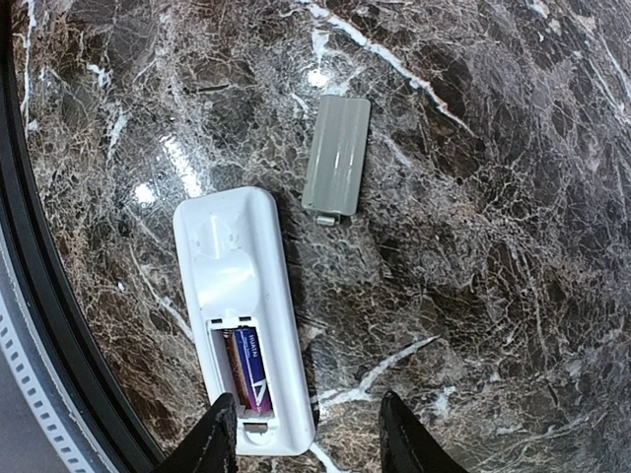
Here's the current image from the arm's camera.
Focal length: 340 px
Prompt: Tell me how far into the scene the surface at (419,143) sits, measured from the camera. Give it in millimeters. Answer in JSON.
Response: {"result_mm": 145}

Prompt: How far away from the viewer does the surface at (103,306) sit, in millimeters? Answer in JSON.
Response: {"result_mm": 175}

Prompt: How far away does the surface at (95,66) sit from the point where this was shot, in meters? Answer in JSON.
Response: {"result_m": 0.171}

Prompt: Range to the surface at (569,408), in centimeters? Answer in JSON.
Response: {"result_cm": 13.5}

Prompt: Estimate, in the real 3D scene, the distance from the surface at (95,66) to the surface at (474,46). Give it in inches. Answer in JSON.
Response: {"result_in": 8.9}

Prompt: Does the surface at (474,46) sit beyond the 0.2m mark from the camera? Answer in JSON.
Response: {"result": false}

